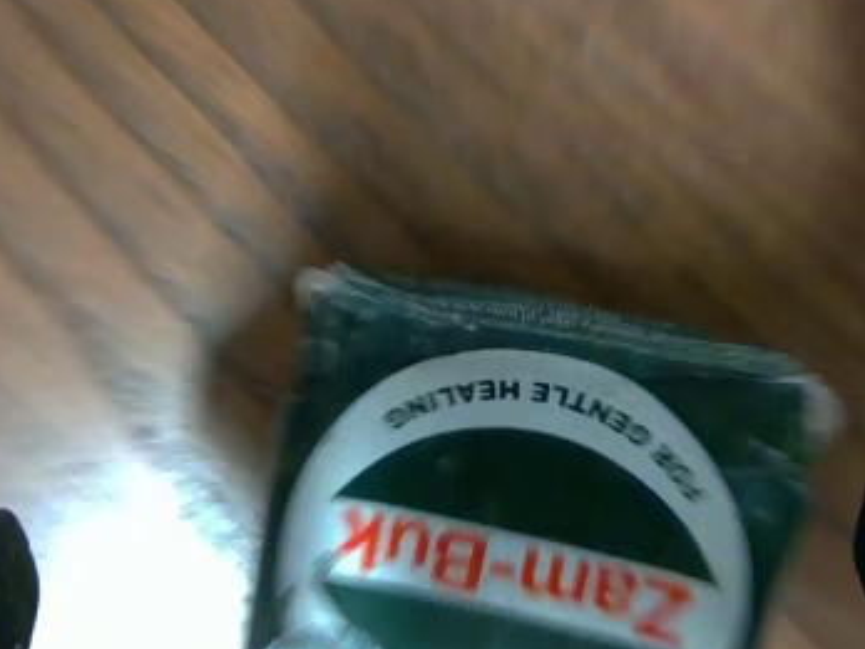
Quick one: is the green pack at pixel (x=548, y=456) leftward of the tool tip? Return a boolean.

false

